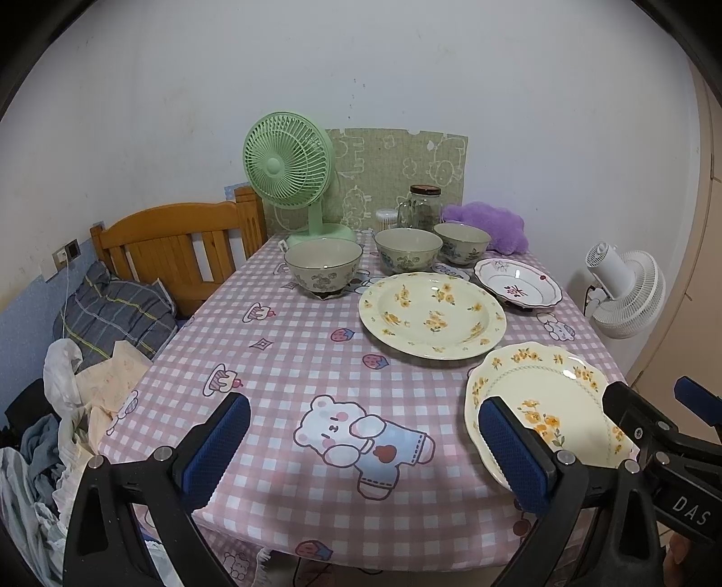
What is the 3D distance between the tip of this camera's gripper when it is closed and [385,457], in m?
0.14

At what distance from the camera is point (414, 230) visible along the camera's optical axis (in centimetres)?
53.2

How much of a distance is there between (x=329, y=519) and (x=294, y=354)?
21.0 cm

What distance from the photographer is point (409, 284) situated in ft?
1.43

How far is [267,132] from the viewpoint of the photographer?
0.42 meters

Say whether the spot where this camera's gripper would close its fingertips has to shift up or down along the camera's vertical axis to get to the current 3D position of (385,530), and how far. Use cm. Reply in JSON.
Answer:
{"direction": "down", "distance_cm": 13.7}

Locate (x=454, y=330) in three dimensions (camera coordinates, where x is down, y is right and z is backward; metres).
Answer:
(0.021, 0.125, -0.368)

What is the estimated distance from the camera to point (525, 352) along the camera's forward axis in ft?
0.97

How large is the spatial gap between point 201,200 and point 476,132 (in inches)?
32.46

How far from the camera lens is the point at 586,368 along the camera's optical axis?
26.1 cm

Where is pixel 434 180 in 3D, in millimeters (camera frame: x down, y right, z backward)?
(-348, 182, -641)

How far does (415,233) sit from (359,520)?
0.49 m

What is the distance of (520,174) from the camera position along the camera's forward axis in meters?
0.59

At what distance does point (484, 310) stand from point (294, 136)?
44.3cm

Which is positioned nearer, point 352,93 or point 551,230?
point 352,93

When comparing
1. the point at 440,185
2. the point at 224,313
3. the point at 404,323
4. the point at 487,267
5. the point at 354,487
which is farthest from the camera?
the point at 440,185

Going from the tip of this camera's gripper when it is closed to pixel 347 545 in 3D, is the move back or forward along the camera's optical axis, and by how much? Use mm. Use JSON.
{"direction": "forward", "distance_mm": 31}

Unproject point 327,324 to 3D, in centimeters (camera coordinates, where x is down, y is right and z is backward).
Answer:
(1.2, -5.2, -39.5)

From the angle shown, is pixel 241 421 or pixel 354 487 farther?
pixel 354 487

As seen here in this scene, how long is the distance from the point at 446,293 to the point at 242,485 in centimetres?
38.3

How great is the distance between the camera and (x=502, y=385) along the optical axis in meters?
0.28

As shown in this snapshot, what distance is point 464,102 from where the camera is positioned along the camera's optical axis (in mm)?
506

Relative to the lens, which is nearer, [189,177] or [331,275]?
[331,275]

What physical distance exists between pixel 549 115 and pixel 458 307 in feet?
2.09

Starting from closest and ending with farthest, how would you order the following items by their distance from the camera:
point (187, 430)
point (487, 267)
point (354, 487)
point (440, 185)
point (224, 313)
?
point (354, 487)
point (187, 430)
point (224, 313)
point (487, 267)
point (440, 185)

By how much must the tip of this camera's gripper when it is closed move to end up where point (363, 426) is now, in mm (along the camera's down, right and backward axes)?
(75, 0, -129)

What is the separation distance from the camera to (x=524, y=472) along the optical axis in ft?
0.22
